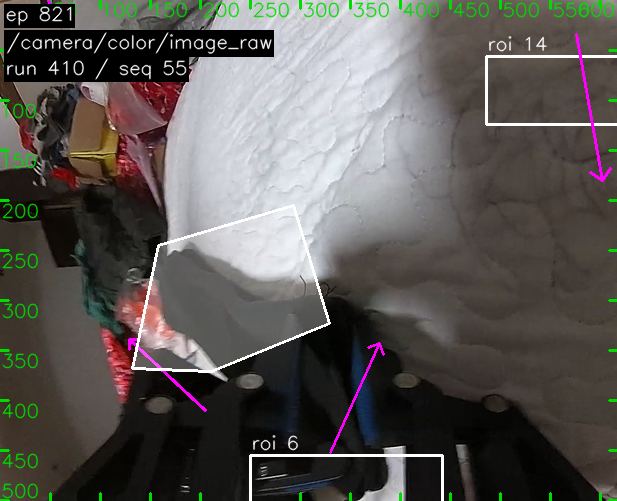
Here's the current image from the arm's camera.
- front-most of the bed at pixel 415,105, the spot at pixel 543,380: The spot at pixel 543,380
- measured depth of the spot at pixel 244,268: 197 mm
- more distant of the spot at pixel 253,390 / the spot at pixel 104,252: The spot at pixel 104,252
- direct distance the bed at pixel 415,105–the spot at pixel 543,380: 77 mm
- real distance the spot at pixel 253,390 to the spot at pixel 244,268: 133 mm
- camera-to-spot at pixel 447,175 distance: 67 mm
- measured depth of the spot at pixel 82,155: 838 mm
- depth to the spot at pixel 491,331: 60 mm
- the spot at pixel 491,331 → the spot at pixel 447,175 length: 40 mm
